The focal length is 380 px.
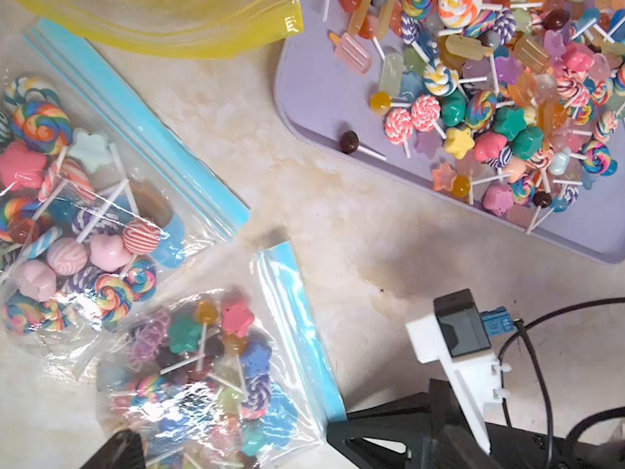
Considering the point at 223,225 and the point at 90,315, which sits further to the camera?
the point at 223,225

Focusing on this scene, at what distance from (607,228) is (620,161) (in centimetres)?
5.7

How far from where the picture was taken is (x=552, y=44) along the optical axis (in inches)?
11.81

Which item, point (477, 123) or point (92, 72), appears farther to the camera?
point (477, 123)

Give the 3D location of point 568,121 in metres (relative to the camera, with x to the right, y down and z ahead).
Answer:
(0.208, -0.086, 0.333)

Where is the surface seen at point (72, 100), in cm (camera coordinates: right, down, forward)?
(-13.8, -7.2, 21.0)

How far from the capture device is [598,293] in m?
0.383

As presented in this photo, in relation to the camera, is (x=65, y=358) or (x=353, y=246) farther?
(x=353, y=246)

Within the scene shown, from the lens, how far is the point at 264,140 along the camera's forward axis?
0.255m

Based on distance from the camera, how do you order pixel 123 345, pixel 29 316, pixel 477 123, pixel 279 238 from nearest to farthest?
pixel 29 316, pixel 123 345, pixel 279 238, pixel 477 123

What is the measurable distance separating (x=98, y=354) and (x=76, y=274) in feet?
0.163

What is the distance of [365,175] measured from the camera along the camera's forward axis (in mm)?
285

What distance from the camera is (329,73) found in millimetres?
264

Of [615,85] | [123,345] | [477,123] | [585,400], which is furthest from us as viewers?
[585,400]

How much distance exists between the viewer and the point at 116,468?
0.078 meters

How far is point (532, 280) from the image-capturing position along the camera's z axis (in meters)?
0.353

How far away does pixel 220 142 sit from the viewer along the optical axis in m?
0.245

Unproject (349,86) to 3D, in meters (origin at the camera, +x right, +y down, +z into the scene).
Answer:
(0.025, -0.096, 0.270)

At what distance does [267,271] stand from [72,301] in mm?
121

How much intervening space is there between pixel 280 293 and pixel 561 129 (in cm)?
26.0

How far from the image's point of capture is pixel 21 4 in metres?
0.197

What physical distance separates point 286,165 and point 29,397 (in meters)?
0.212

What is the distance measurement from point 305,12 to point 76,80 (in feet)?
0.483
